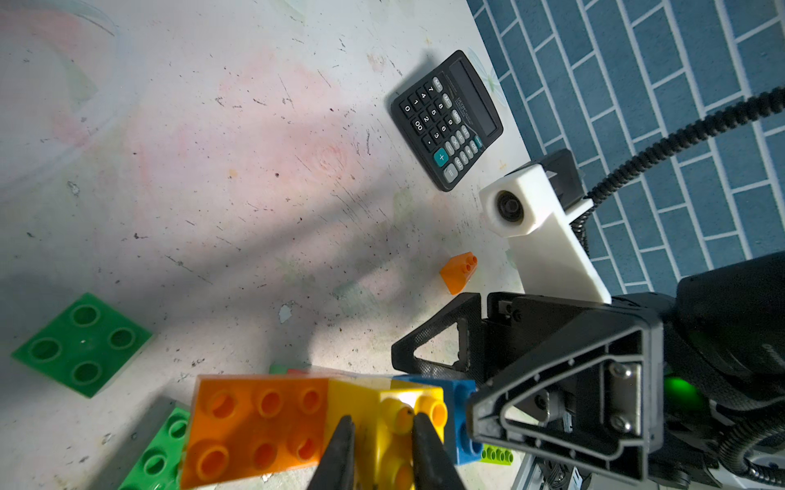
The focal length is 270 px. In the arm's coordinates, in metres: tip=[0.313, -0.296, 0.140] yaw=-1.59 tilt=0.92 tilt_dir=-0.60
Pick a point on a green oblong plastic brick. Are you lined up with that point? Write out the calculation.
Green oblong plastic brick: at (83, 348)
Going straight down, the gripper lands at: (383, 418)
Error right in the image ~ -0.094 m
Error up in the image ~ 0.022 m
Image right, in the arm's axes = (cos(yaw), sin(yaw)) = (cos(-1.59), sin(-1.59)) = (-0.019, -1.000)
Image up, in the arm's axes = (-sin(yaw), cos(yaw)) = (1.000, -0.019)
Move = error right * image right + error up * image up = -0.094 * (-0.019, -1.000) + 0.022 * (1.000, -0.019) = (0.024, 0.094) m
Target = tip + move = (0.313, -0.296) + (0.024, 0.094) = (0.337, -0.202) m
Distance to move = sqrt(0.024**2 + 0.094**2) = 0.097 m
Lined up (within 0.02 m)? 0.097 >= 0.02, so no
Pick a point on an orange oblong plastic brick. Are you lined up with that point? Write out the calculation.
Orange oblong plastic brick: at (456, 272)
Going straight down, the gripper lands at: (383, 418)
Error right in the image ~ 0.179 m
Error up in the image ~ 0.092 m
Image right, in the arm's axes = (cos(yaw), sin(yaw)) = (cos(-1.59), sin(-1.59)) = (-0.019, -1.000)
Image up, in the arm's axes = (-sin(yaw), cos(yaw)) = (1.000, -0.019)
Move = error right * image right + error up * image up = 0.179 * (-0.019, -1.000) + 0.092 * (1.000, -0.019) = (0.089, -0.181) m
Target = tip + move = (0.313, -0.296) + (0.089, -0.181) = (0.402, -0.477) m
Distance to move = sqrt(0.089**2 + (-0.181)**2) = 0.202 m
Lined up (within 0.02 m)? 0.202 >= 0.02, so no
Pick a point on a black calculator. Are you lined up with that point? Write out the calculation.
Black calculator: at (445, 116)
Going straight down, the gripper lands at: (383, 418)
Error right in the image ~ 0.171 m
Error up in the image ~ 0.278 m
Image right, in the arm's axes = (cos(yaw), sin(yaw)) = (cos(-1.59), sin(-1.59)) = (-0.019, -1.000)
Image up, in the arm's axes = (-sin(yaw), cos(yaw)) = (1.000, -0.019)
Move = error right * image right + error up * image up = 0.171 * (-0.019, -1.000) + 0.278 * (1.000, -0.019) = (0.275, -0.176) m
Target = tip + move = (0.313, -0.296) + (0.275, -0.176) = (0.588, -0.472) m
Distance to move = sqrt(0.275**2 + (-0.176)**2) = 0.326 m
Lined up (within 0.02 m)? 0.326 >= 0.02, so no
